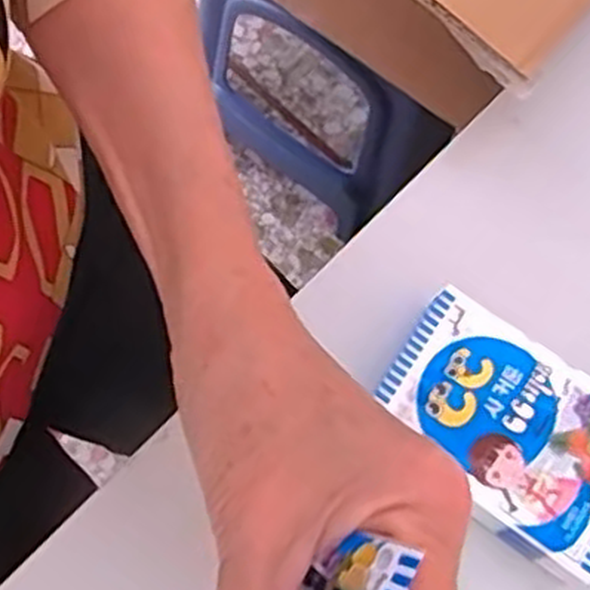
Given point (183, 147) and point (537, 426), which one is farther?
point (537, 426)

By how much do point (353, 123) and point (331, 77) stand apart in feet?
0.217

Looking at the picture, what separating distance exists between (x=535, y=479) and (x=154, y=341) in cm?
29.3

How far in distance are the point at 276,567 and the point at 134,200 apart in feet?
0.412

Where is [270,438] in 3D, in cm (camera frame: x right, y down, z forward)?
(-0.7, 3.8, 23.4)

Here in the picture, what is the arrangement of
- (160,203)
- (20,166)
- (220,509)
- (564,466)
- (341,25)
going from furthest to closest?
(341,25) > (20,166) > (564,466) > (160,203) > (220,509)

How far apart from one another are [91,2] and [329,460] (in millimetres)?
176

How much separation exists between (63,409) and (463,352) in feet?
0.993

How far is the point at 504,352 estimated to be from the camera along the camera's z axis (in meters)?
0.366

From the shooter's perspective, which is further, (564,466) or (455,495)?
(564,466)

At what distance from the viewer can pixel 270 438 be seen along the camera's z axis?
0.234 meters

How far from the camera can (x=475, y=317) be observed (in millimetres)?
371

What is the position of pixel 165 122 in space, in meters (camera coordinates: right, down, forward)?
(-0.043, -0.057, 0.278)

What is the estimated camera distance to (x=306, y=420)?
0.238m

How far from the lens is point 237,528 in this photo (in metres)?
0.232

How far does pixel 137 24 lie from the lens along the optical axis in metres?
0.286

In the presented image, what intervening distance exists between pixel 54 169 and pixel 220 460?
24.9cm

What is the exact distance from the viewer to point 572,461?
35.7 cm

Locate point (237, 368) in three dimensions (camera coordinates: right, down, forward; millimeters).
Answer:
(-16, 20, 239)

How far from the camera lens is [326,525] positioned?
23.2cm

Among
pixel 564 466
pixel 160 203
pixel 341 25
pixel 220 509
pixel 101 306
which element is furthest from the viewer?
pixel 341 25

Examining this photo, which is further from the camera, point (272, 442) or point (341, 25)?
point (341, 25)

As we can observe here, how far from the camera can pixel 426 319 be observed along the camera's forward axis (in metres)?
0.373
